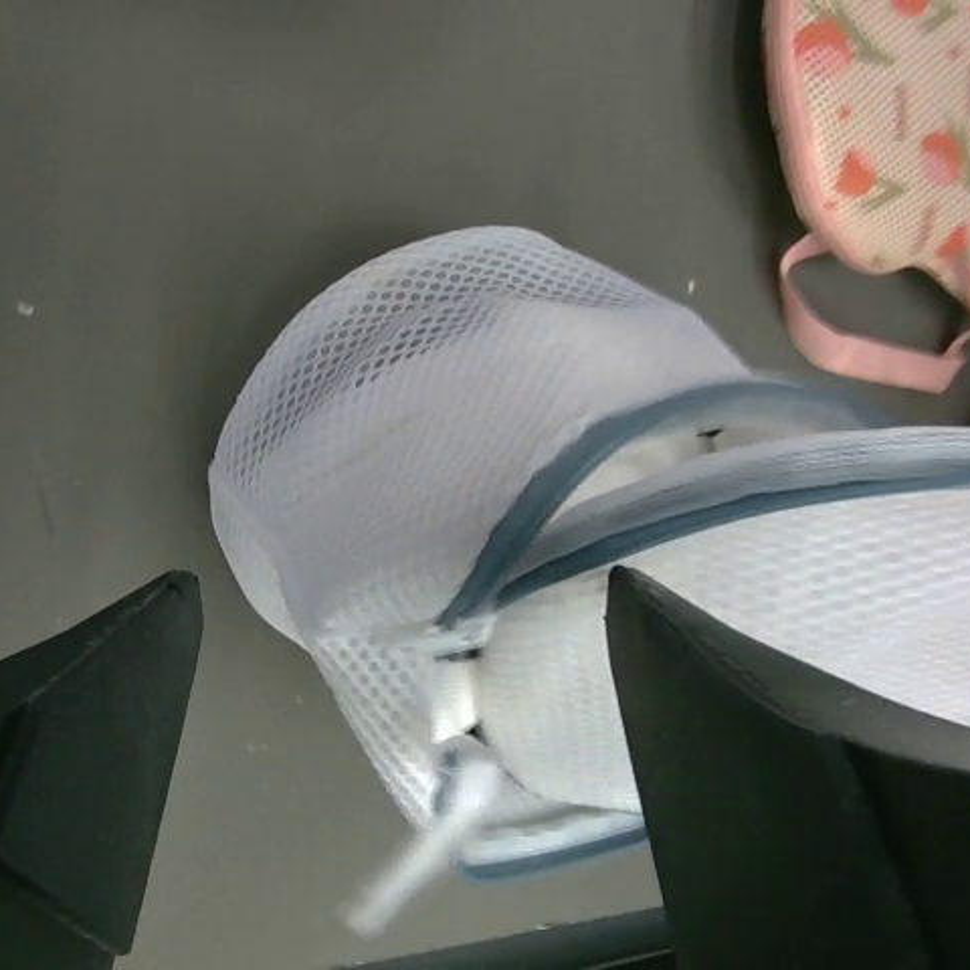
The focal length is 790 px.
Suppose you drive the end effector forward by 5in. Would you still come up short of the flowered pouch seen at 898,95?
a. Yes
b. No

a.

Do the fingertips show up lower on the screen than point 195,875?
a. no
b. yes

a.

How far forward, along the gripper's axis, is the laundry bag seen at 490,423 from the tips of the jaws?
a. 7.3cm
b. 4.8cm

b.

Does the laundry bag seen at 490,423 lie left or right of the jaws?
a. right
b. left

a.

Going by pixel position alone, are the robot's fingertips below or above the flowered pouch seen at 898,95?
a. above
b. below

b.

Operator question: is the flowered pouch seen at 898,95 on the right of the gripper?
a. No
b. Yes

b.

